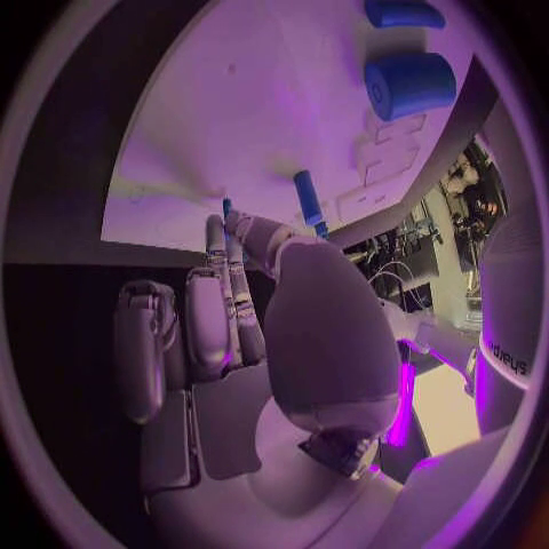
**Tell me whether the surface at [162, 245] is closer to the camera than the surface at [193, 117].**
No.

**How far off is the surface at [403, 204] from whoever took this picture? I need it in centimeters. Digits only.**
29.5

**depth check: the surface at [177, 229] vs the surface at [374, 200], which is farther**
surface at [374, 200]

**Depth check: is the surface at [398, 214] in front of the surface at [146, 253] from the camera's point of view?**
No.

